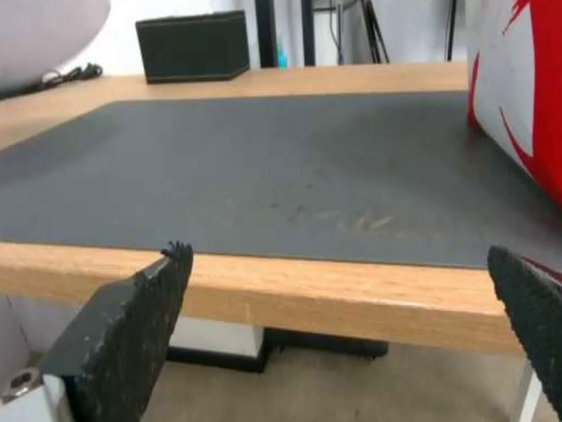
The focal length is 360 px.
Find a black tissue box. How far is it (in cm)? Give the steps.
Position in the image: (191, 48)
Edges: (141, 53), (247, 43)
Apparent size = sqrt((247 - 141)^2 + (53 - 43)^2) = 106 px
Actual size: about 22.5 cm
Distance = focal length * actual size / apparent size = 360 * 22.5 / 106 = 76.4 cm
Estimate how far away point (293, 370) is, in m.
1.286
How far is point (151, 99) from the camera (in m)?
0.644
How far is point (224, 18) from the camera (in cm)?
72.3
